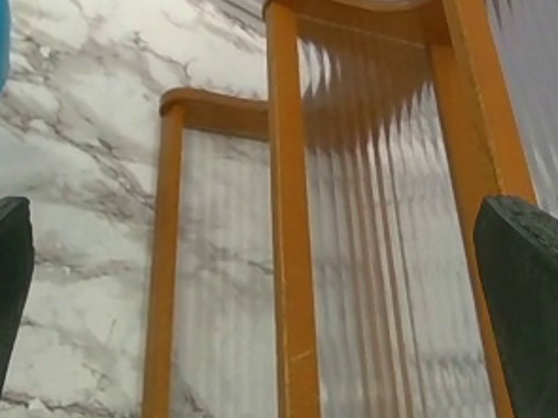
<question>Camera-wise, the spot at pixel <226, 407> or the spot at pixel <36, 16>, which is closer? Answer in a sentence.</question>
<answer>It's the spot at pixel <226, 407>.</answer>
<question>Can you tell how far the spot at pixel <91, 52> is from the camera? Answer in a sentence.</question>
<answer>It's about 0.622 metres away.</answer>
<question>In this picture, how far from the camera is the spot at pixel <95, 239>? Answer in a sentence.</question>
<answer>That's 0.543 metres.</answer>
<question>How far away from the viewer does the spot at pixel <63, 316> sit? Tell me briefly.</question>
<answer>Roughly 0.509 metres.</answer>
